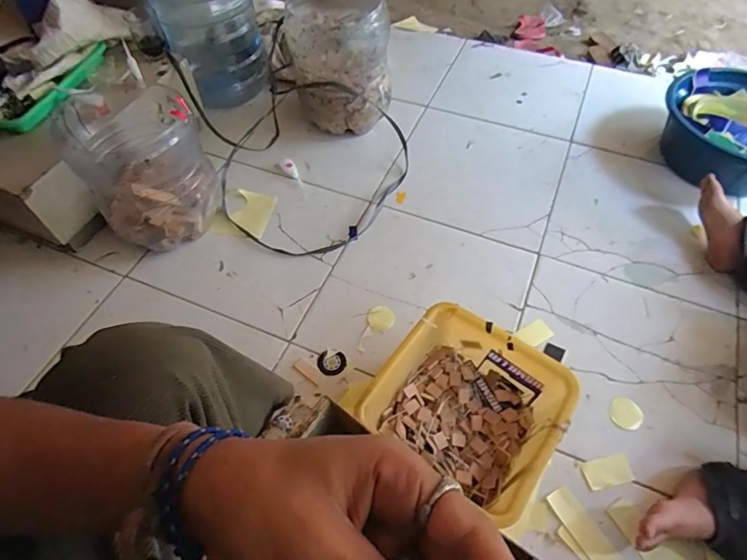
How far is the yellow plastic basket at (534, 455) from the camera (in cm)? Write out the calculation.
Edge pixels: (396, 348), (549, 461)
Real size ≈ 31.4 cm
Size in pixels = √((549 − 396)² + (461 − 348)²) = 190 px
Focal length ≈ 460 px
Depth = focal length × real size ÷ size in pixels = 460 × 31.4 ÷ 190 = 76.0 cm
